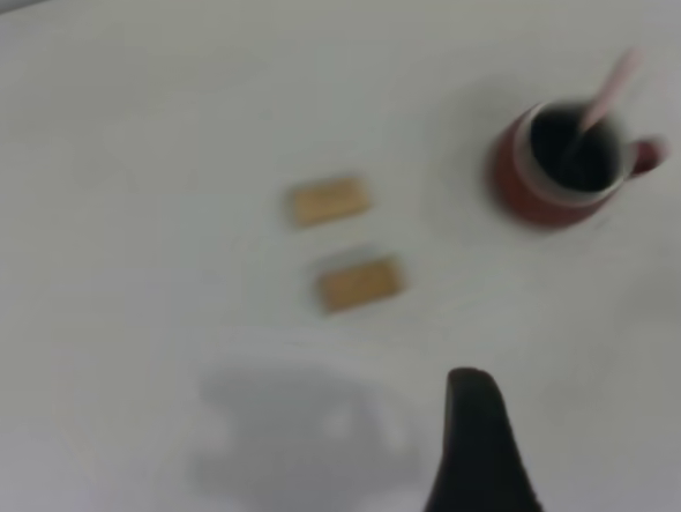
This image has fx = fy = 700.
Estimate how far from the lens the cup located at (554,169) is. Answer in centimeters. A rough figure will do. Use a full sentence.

Measured from the camera, the cup located at (554,169) is 53 centimeters away.

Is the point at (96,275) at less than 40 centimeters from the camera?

No

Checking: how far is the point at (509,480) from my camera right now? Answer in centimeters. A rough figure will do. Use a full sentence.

The distance between the lens and the point at (509,480) is 9 centimeters.

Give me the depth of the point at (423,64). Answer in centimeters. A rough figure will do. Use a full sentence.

The point at (423,64) lies at roughly 61 centimeters from the camera.

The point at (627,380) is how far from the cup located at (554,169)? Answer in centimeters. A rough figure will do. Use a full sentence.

The estimated distance from the point at (627,380) to the cup located at (554,169) is 18 centimeters.

